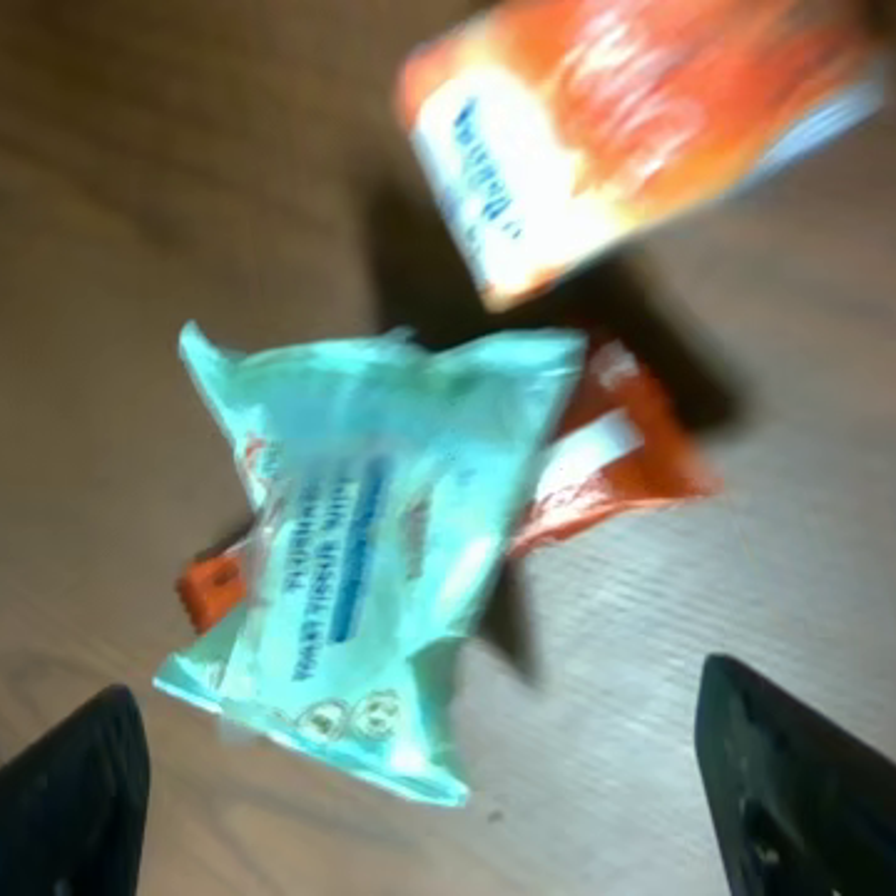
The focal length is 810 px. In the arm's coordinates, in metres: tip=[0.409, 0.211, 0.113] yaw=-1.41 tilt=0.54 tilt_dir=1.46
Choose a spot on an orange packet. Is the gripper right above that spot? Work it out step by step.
Orange packet: pixel (623, 464)
Spot straight below the gripper: (627, 492)
Gap right in the picture ~ -0.002 m
Gap up in the picture ~ 0.006 m
Picture right, in the arm's axes = (cos(yaw), sin(yaw)) = (cos(-1.41), sin(-1.41)) = (0.160, -0.987)
Picture up, in the arm's axes = (-sin(yaw), cos(yaw)) = (0.987, 0.160)
Move = gap right * picture right + gap up * picture up = -0.002 * (0.160, -0.987) + 0.006 * (0.987, 0.160) = (0.006, 0.003) m
Goal = tip + move = (0.409, 0.211) + (0.006, 0.003) = (0.415, 0.214) m
Length of the move = sqrt(0.006**2 + 0.003**2) = 0.007 m
Lined up (within 0.02 m)? 0.007 < 0.02, so yes
